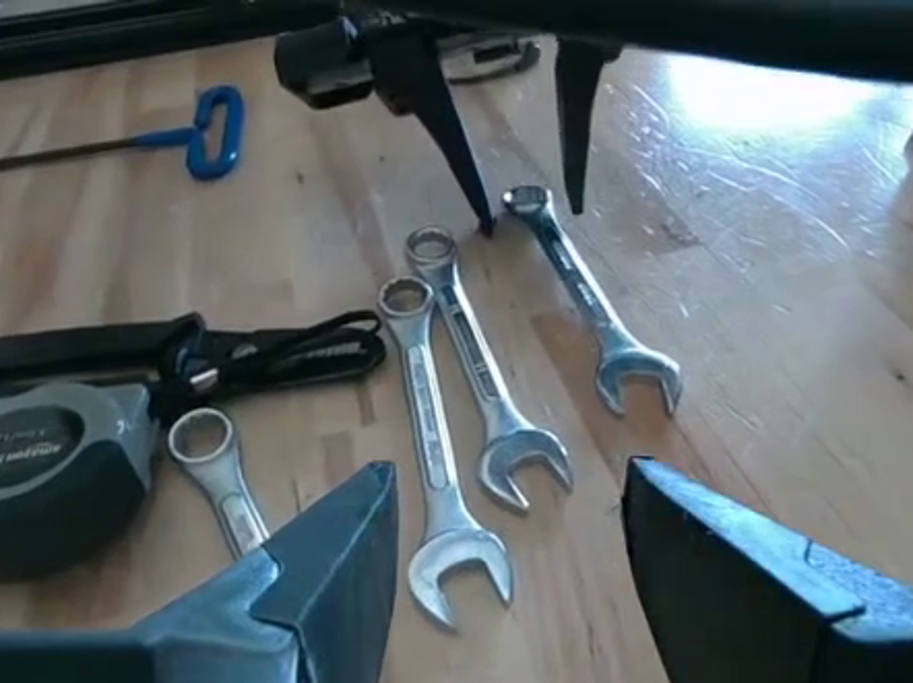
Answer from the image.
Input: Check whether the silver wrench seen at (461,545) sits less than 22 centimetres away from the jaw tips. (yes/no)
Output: Yes.
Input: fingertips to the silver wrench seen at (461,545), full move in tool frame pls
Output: 0.9 centimetres to the left, 5.8 centimetres down, 6.7 centimetres forward.
